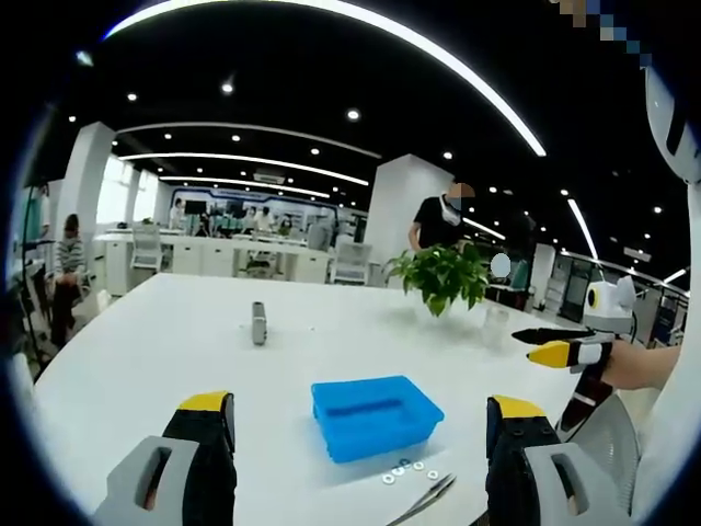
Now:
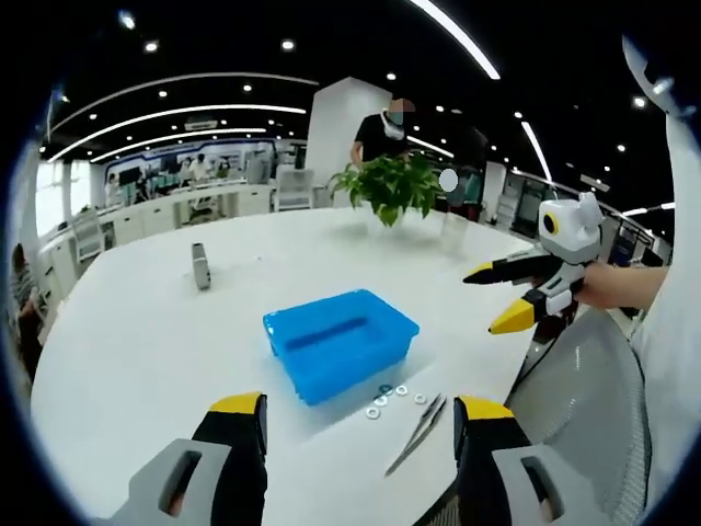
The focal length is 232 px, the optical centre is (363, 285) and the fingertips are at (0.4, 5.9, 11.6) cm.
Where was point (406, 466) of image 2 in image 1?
[406, 525]
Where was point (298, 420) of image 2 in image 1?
[324, 472]
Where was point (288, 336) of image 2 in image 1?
[330, 405]
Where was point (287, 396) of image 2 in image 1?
[318, 452]
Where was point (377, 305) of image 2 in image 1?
[412, 391]
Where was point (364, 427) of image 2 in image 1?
[378, 489]
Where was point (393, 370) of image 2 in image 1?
[415, 448]
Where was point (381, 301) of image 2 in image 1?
[416, 389]
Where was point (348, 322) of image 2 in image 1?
[384, 402]
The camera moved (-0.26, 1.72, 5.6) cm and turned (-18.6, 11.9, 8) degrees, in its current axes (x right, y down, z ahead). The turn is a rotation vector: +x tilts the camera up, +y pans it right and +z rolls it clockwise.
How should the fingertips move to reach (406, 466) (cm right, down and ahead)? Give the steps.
Same point in image 1: (406, 525)
Lens distortion: too large to triangulate
Estimated depth ≈ 16.8 cm
Right of the camera ≈ 4.1 cm
Down from the camera ≈ 17.2 cm
Offset = (right, down, depth) − fingertips = (4.1, 17.2, 16.8) − (0.4, 5.9, 11.6) = (3.7, 11.3, 5.2) cm
Would the fingertips close on that exact spot? no
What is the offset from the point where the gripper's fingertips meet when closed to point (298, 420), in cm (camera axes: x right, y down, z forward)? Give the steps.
Same point in image 1: (324, 472)
Lens distortion: too large to triangulate
Estimated depth ≈ 20.4 cm
Right of the camera ≈ -6.8 cm
Down from the camera ≈ 13.9 cm
Offset = (right, down, depth) − fingertips = (-6.8, 13.9, 20.4) − (0.4, 5.9, 11.6) = (-7.2, 8.0, 8.8) cm
Would the fingertips close on that exact spot? no
